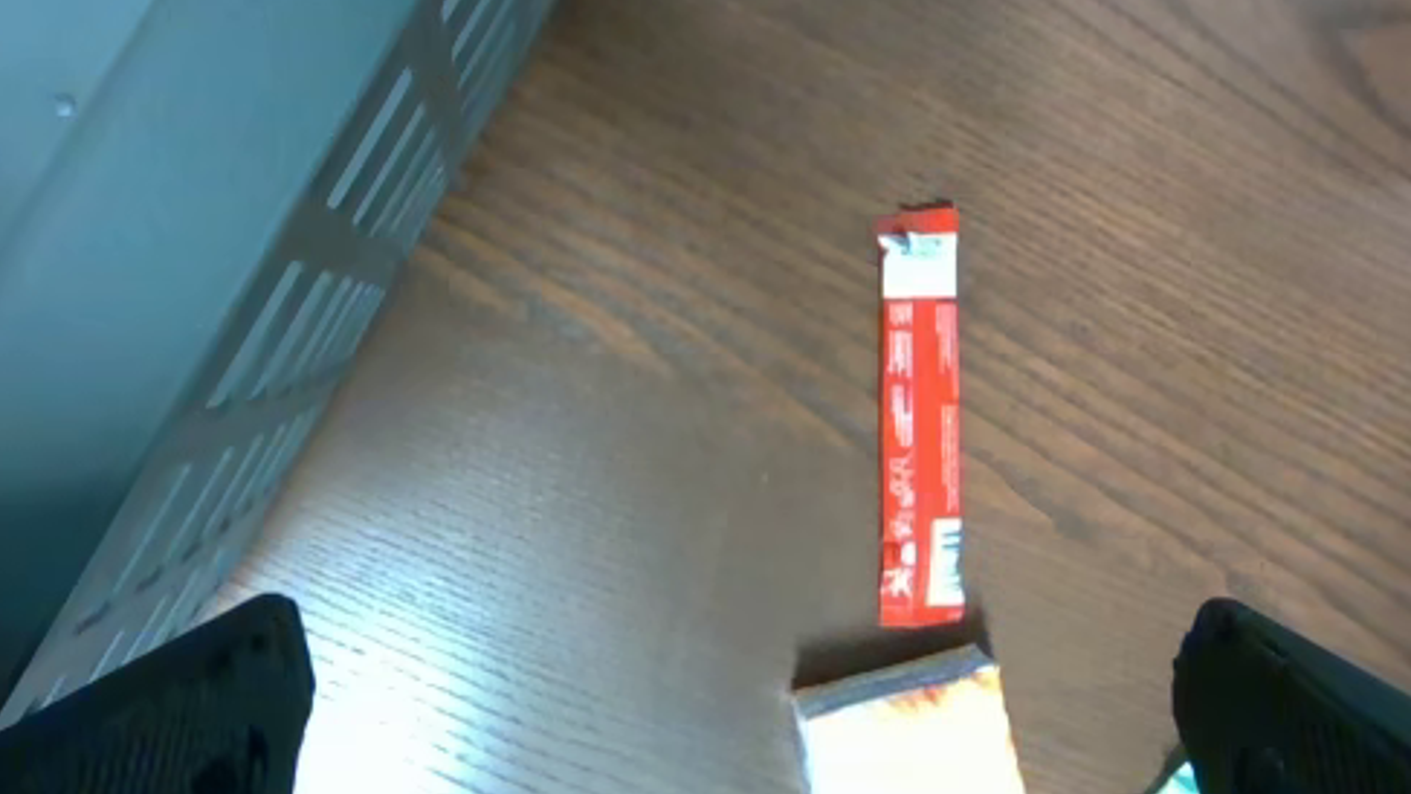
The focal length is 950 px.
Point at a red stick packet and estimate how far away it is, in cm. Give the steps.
Location: (922, 592)
Edges: (916, 210), (923, 624)
Apparent size = sqrt((923 - 916)^2 + (624 - 210)^2) = 414 px
True size ≈ 15.7 cm
Depth = focal length * true size / apparent size = 950 * 15.7 / 414 = 36.0 cm
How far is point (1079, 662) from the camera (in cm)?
36.9
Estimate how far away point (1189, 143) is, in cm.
39.0
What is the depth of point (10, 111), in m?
0.290
